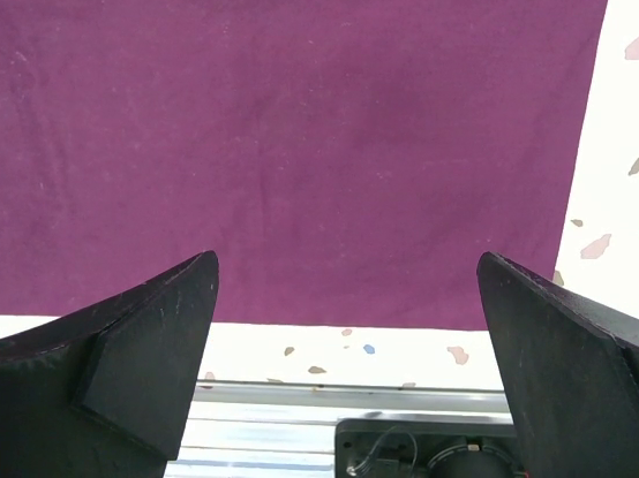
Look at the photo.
lateral delta fingertips to the thin silver strip
Estimate: 78 mm to the left.
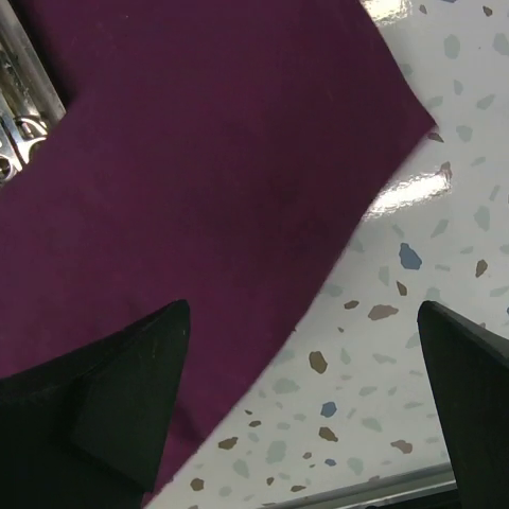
lateral delta fingertips to the small shiny rectangular steel tray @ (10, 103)
Estimate: 172 mm to the left.
